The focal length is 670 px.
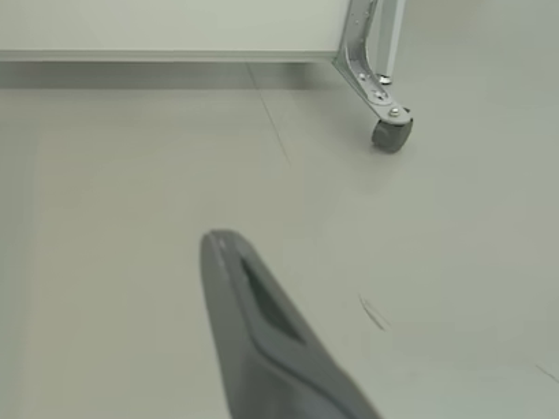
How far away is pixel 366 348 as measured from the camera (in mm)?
713

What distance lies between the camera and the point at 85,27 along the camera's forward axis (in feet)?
3.124

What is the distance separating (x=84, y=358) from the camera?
619 millimetres

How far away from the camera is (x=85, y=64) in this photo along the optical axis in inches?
43.96

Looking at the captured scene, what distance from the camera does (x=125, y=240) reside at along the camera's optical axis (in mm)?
769

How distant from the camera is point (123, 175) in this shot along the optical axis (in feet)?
2.868

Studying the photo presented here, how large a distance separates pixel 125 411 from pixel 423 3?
47.09 inches

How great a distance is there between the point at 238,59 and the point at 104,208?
368mm

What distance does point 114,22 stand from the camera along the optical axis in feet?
3.152

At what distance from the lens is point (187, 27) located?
3.286ft

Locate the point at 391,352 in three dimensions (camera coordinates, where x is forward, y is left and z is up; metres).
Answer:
(0.714, -0.102, -0.139)

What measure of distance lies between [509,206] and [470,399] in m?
0.343

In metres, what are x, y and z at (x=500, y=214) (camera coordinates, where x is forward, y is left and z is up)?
(0.945, -0.254, -0.008)

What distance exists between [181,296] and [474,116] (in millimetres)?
620

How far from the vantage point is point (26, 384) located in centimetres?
57.6

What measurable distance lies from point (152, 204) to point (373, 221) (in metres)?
0.265

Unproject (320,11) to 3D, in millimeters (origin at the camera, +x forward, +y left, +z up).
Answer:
(1051, -51, 286)
